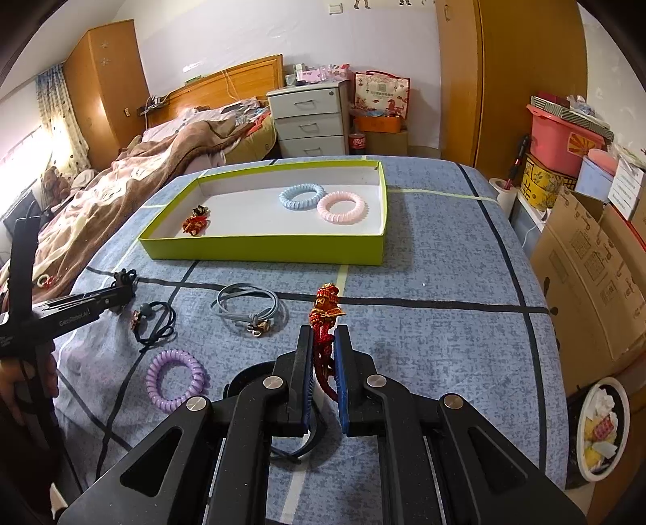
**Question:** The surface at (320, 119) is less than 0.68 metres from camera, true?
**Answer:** no

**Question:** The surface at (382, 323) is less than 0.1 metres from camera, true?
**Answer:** no

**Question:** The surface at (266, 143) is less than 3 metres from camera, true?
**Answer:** yes

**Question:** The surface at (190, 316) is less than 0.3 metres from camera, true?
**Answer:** yes

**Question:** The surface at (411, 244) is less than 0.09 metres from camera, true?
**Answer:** no

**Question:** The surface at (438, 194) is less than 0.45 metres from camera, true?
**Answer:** yes

